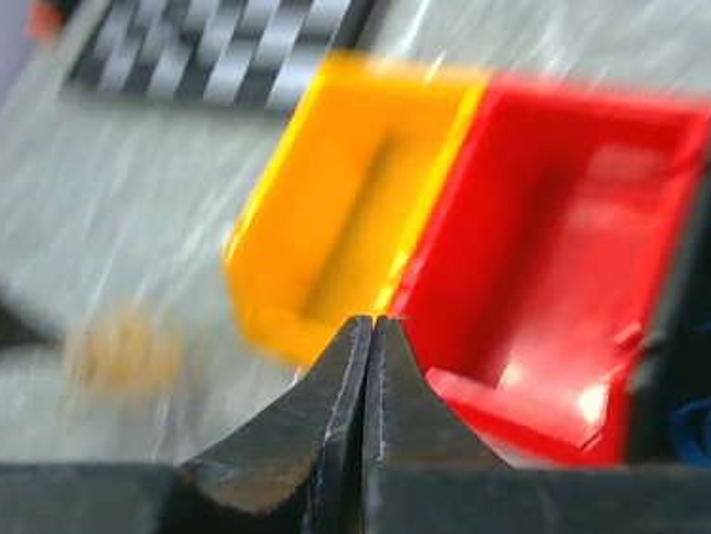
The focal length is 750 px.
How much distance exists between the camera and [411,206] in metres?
0.48

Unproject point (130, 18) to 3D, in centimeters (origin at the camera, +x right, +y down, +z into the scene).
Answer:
(-21.2, -23.5, 70.8)

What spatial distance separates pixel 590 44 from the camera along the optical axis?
471 millimetres

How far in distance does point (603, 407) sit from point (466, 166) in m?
0.14

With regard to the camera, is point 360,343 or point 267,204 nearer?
point 360,343

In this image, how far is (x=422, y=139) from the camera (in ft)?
1.63

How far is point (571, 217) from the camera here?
1.392ft

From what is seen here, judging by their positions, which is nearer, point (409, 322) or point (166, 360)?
point (409, 322)

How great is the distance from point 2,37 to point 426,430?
88.1 cm

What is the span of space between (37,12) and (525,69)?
55.2 centimetres

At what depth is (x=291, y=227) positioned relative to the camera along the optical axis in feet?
1.54

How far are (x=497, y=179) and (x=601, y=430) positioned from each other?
0.15 metres

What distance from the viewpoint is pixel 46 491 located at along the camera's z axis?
0.113 ft

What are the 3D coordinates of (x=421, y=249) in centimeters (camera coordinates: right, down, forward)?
(3.3, -0.9, 37.6)

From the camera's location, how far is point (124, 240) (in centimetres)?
61.3

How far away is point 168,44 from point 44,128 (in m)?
0.17

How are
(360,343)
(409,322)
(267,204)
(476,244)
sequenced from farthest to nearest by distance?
1. (267,204)
2. (476,244)
3. (409,322)
4. (360,343)

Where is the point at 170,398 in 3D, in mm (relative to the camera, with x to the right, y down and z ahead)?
(-126, 90, 523)

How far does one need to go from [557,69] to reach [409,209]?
13.3cm

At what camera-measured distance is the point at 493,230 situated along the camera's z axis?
41.6 cm

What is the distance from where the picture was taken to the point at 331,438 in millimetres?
87

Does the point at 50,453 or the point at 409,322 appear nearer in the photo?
the point at 409,322

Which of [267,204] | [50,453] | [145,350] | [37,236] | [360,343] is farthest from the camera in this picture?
[37,236]
